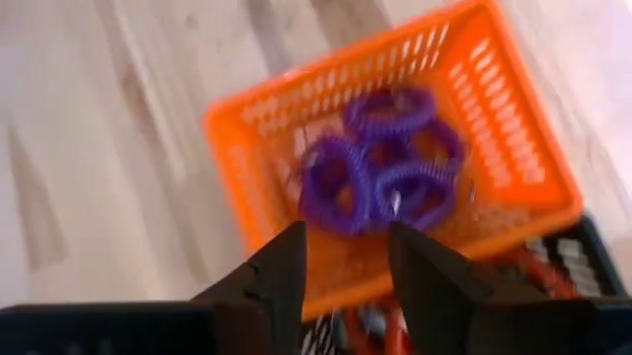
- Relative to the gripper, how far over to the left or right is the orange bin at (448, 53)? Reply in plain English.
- Probably 2.5 inches to the right.
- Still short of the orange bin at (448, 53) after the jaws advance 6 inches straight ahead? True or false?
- false
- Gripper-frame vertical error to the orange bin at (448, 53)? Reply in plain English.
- Moving 2.3 inches up aligns it.
